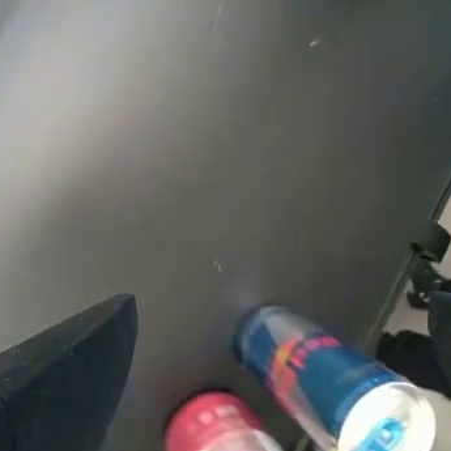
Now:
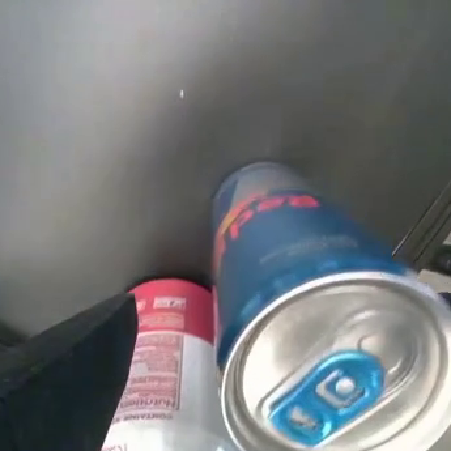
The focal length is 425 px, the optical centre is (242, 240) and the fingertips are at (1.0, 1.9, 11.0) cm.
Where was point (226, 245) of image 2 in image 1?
[295, 372]
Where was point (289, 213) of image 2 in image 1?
[331, 351]
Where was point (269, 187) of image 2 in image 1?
[302, 331]
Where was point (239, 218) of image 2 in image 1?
[296, 354]
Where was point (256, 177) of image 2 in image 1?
[282, 321]
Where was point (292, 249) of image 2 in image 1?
[350, 374]
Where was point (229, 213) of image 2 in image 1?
[279, 349]
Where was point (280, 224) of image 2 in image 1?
[331, 358]
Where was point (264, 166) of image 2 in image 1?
[277, 311]
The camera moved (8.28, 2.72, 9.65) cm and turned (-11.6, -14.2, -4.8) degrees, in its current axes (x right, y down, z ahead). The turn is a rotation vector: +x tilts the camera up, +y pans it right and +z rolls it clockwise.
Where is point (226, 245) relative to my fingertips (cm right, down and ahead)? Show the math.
In image 1: (295, 372)
Lens distortion: small
Without the rotation = (295, 372) rotated by (11.6, 14.2, 4.8) degrees = (395, 295)
Parallax in x = 395 - 226 = 169 px
Pixels from centre = 395 - 242 = 153 px
Depth = (focal length * move right - pixels from centre * move ahead) / parallax = (425 * 8.28 - 153 * 9.65) / 169 = (3519 - 1476.45) / 169 = 2042.55 / 169 = 12.1 cm
Right of the camera = (x - centre x) * depth / focal length = (226 - 242) * 12.1 / 425 = -0.5 cm
Down from the camera = (y - centre y) * depth / focal length = (245 - 240) * 12.1 / 425 = 0.1 cm
Offset = (right, down, depth) - fingertips = (-0.5, 0.1, 12.1) - (1.0, 1.9, 11.0) = (-1.5, -1.8, 1.1) cm
Between the fingers? no
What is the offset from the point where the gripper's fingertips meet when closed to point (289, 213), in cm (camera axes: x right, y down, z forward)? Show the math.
In image 1: (331, 351)
Lens distortion: small
Without the rotation = (331, 351) rotated by (11.6, 14.2, 4.8) degrees = (437, 280)
Parallax in x = 437 - 289 = 148 px
Pixels from centre = 437 - 242 = 195 px
Depth = (focal length * move right - pixels from centre * move ahead) / parallax = (425 * 8.28 - 195 * 9.65) / 148 = (3519 - 1881.75) / 148 = 1637.25 / 148 = 11.1 cm
Right of the camera = (x - centre x) * depth / focal length = (289 - 242) * 11.1 / 425 = 1.2 cm
Down from the camera = (y - centre y) * depth / focal length = (213 - 240) * 11.1 / 425 = -0.7 cm
Offset = (right, down, depth) - fingertips = (1.2, -0.7, 11.1) - (1.0, 1.9, 11.0) = (0.2, -2.6, 0.1) cm
Between the fingers? no
